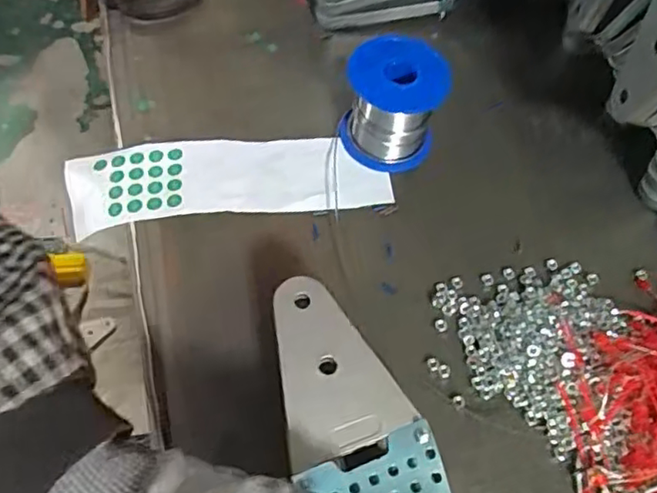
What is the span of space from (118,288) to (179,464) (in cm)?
107.8

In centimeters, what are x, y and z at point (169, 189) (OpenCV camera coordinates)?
(-10.3, -3.7, 39.9)

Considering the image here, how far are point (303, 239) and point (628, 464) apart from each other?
22.2 cm

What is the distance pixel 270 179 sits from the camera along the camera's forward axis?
1.353 feet

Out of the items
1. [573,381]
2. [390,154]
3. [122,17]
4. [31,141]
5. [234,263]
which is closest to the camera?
[573,381]

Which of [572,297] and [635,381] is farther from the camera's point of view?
[572,297]

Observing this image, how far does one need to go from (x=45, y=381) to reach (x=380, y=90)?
0.830ft

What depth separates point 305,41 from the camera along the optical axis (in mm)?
496

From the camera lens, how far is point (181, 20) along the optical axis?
0.490 m

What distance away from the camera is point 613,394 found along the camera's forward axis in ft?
1.110

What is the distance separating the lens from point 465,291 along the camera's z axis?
1.229ft

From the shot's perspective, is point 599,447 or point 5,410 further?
point 599,447

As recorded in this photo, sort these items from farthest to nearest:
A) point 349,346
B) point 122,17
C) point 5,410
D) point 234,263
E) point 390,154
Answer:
point 122,17, point 390,154, point 234,263, point 349,346, point 5,410

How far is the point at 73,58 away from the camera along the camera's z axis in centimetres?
150.7

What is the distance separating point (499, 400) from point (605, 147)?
22.5 cm

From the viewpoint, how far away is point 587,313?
0.368 m

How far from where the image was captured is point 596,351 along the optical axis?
0.351 meters

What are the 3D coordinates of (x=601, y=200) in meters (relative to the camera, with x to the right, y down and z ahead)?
(0.193, -0.032, 0.432)

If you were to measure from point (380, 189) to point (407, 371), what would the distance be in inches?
5.02

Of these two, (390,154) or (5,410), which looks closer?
(5,410)

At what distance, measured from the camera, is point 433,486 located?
282 mm

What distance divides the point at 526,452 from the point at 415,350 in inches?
3.15

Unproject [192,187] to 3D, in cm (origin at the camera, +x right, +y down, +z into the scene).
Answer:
(-8.8, -3.8, 39.9)
